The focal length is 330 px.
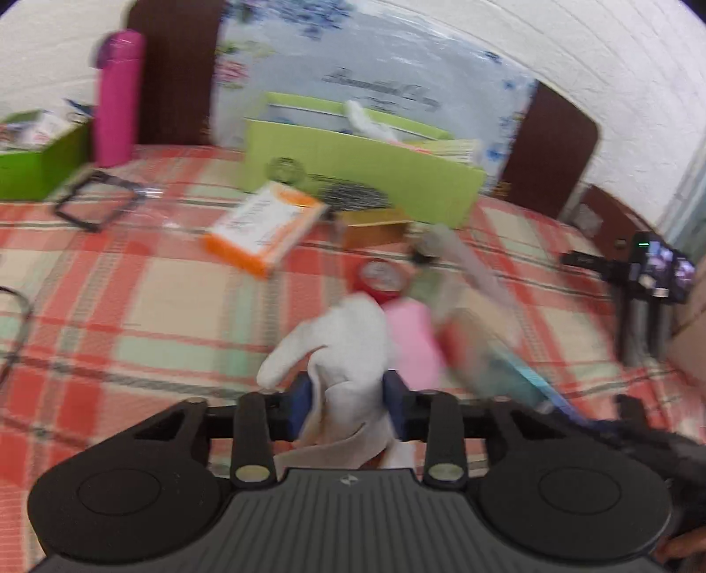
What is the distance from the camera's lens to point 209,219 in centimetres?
30.1

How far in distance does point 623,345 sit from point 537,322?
167 millimetres

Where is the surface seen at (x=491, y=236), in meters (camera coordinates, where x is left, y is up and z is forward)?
(-0.201, 0.086, 0.425)

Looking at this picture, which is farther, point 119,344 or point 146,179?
point 146,179

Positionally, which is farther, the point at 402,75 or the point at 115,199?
the point at 402,75

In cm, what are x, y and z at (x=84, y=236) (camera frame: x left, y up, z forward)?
(25.9, 6.0, 24.0)

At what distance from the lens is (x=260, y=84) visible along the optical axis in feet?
1.24

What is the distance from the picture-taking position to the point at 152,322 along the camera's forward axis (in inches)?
8.19

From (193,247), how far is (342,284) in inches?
5.50

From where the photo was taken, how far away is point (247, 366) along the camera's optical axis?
210 millimetres

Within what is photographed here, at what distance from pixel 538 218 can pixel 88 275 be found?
0.67 m

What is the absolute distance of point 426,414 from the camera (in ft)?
0.33

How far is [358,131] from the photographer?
0.43 metres

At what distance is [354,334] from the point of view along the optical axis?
5.93 inches

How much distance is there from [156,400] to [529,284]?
41.0cm

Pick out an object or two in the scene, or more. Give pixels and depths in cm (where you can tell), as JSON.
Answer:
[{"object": "magenta bottle", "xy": [118, 97], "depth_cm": 29.0}, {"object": "plaid cloth", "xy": [132, 309], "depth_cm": 20.9}, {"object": "green tray", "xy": [39, 154]}, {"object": "white glove", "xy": [340, 349], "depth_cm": 14.4}, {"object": "orange-white box", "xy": [265, 224], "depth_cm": 28.6}, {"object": "tripod", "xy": [648, 274]}]

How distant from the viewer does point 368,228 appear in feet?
1.02
